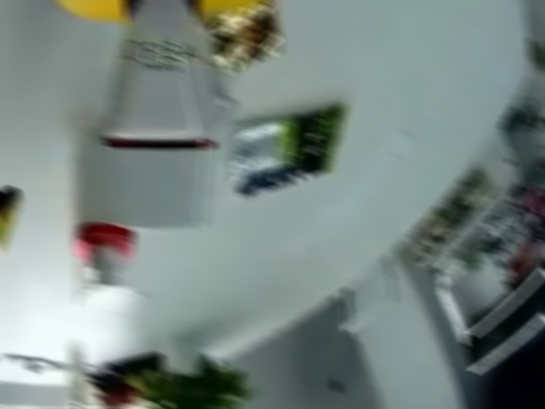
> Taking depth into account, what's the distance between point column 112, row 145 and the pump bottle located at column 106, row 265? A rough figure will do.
Roughly 4 inches in a straight line.
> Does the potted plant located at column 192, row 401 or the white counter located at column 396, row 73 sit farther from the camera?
The potted plant is farther.
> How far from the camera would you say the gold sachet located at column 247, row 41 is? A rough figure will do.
10 inches.
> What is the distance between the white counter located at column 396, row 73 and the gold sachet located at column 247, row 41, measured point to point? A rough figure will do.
9 inches
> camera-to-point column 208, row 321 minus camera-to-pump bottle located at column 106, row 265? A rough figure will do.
Point column 208, row 321 is 26 inches farther back.
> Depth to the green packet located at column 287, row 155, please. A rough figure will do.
It's 15 inches away.
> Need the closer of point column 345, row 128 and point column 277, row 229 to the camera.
I'd say point column 345, row 128.
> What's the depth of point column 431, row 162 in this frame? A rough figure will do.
It's about 26 inches away.
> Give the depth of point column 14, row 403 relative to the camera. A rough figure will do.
Maybe 46 inches.
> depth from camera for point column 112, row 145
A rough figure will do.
Point column 112, row 145 sits about 4 inches away.
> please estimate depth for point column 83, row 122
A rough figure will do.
Estimated at 9 inches.
